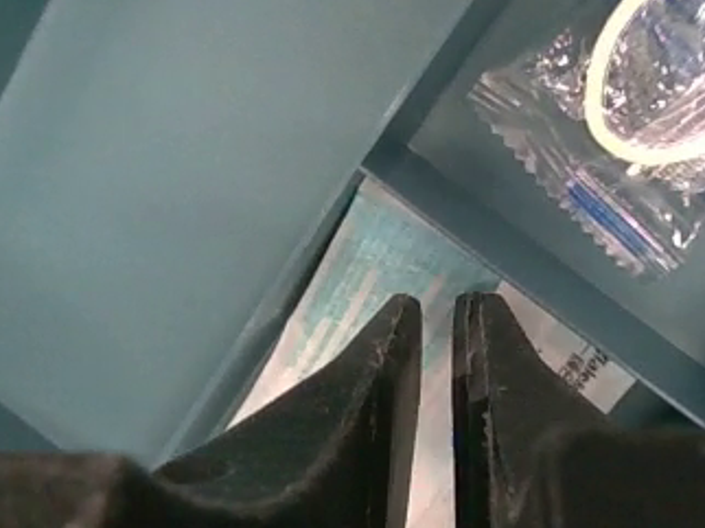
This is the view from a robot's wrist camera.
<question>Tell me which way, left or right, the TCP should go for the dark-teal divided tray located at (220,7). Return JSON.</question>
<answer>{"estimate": "left"}</answer>
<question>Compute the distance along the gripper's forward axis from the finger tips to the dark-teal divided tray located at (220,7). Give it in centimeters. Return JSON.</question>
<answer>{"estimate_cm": 5.1}</answer>
